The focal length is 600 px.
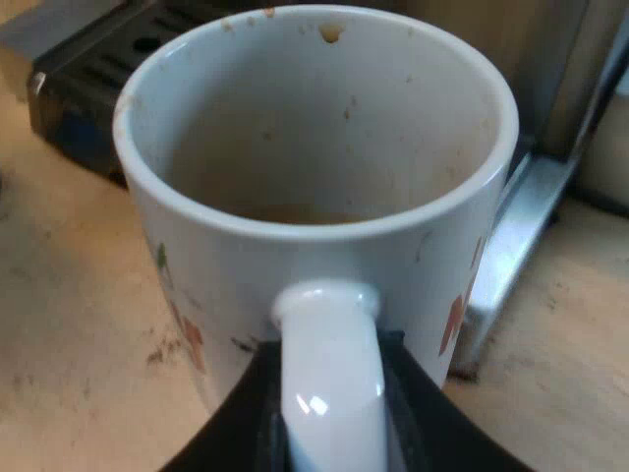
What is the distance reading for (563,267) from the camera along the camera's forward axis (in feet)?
1.222

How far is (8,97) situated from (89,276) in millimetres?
199

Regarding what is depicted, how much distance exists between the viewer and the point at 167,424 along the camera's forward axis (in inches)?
12.38

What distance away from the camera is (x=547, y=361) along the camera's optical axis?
0.336 metres

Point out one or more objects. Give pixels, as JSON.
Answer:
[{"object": "white ceramic mug", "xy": [314, 197]}]

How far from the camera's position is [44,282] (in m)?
0.368

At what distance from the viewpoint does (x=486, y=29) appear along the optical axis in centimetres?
32.1

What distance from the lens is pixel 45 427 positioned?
31.4 cm

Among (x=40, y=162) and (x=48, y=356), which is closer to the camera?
(x=48, y=356)

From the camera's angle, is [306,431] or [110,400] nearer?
[306,431]

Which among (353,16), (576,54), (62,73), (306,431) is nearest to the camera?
(306,431)

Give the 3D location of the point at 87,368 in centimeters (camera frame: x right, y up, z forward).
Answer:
(-13.0, -6.7, 33.4)

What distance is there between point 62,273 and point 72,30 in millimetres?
188

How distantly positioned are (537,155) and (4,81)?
1.341 ft

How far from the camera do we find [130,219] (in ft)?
1.303

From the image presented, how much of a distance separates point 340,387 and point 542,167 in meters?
0.296

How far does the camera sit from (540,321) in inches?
13.80

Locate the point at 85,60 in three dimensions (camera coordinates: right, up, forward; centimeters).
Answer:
(-16.1, 12.6, 41.1)
